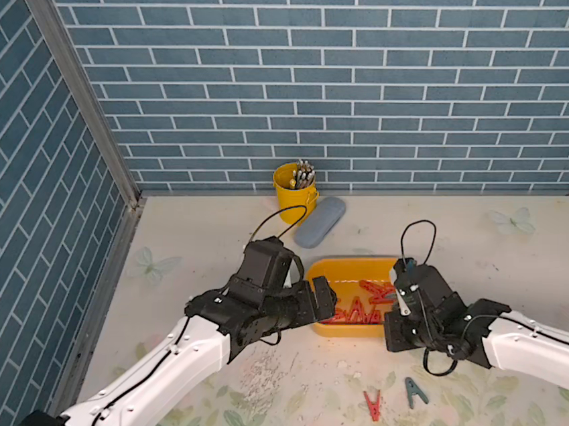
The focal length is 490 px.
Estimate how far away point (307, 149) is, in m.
1.166
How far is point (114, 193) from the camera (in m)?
1.200
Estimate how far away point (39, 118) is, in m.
0.902
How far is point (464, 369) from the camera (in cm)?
94.2
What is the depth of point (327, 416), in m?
0.883
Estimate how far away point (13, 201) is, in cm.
82.6
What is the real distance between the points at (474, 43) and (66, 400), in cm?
103.9
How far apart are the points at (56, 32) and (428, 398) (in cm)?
96.5
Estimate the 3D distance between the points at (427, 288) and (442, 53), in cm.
54.0
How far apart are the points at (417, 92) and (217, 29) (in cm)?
42.0
